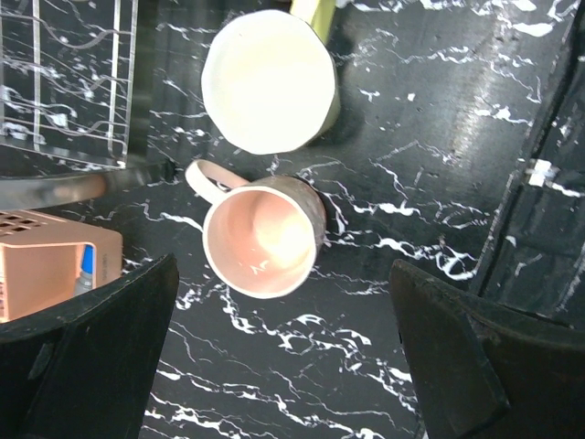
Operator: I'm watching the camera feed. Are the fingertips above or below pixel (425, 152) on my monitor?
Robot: Below
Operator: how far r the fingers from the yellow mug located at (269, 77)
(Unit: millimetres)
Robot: 124
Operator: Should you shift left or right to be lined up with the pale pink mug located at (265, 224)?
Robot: left
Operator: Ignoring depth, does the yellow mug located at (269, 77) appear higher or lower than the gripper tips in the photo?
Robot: Higher
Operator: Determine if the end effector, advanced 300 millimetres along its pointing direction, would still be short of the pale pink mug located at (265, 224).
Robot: No
